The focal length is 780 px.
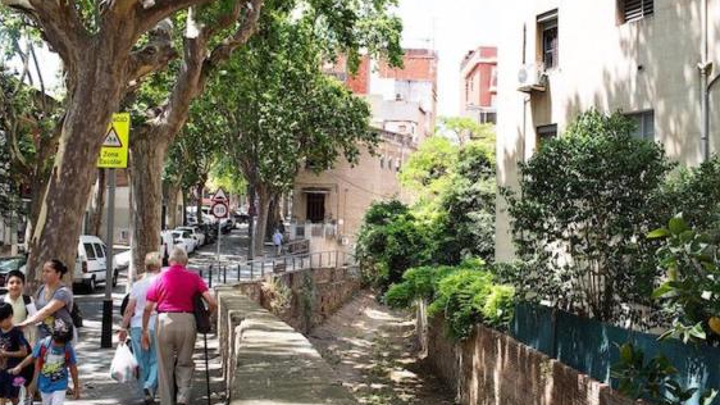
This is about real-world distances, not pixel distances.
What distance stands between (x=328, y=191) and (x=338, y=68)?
20.7 meters

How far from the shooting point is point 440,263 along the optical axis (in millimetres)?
24552

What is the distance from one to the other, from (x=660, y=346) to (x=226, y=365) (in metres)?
5.79

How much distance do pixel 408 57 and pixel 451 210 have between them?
53572 mm

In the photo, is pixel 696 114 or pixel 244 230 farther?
pixel 244 230

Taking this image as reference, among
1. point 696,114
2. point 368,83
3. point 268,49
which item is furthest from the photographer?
point 368,83

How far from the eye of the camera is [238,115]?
37.5 m

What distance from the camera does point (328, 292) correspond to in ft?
100

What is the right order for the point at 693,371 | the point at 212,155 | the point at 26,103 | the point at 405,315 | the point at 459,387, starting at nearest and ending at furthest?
the point at 693,371, the point at 459,387, the point at 26,103, the point at 405,315, the point at 212,155

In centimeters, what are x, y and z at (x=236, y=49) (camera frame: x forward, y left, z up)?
(1794, 287, 355)

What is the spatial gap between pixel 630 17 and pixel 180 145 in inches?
1323

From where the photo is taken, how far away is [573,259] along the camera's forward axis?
1069 centimetres

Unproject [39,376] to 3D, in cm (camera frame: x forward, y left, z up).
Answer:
(753, 313, -169)

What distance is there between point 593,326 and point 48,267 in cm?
656

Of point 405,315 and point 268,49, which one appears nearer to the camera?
point 268,49

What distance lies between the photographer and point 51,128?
2576 centimetres

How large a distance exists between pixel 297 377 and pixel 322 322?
22.3 meters

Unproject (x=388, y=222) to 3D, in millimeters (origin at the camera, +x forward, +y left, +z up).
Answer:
(26890, -998, -687)

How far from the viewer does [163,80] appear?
20885 millimetres

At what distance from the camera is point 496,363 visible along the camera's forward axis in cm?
1329

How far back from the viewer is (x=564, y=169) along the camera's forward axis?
10.2 meters

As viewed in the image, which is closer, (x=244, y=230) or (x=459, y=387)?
(x=459, y=387)

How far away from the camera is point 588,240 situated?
33.8 ft
